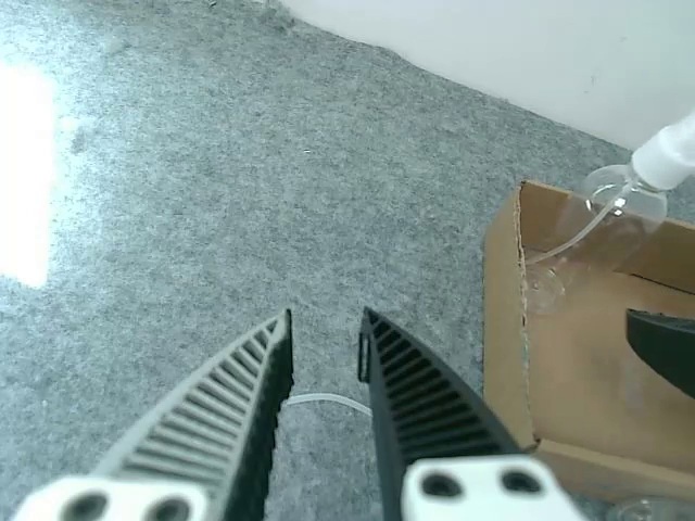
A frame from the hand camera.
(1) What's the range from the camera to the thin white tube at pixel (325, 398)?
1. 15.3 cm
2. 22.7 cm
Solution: 2
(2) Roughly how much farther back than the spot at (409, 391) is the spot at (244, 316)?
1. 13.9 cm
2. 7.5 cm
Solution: 1
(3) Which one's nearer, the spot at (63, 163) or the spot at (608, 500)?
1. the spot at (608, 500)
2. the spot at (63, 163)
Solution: 1
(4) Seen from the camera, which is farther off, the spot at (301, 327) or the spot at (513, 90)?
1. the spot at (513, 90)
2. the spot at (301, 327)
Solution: 1
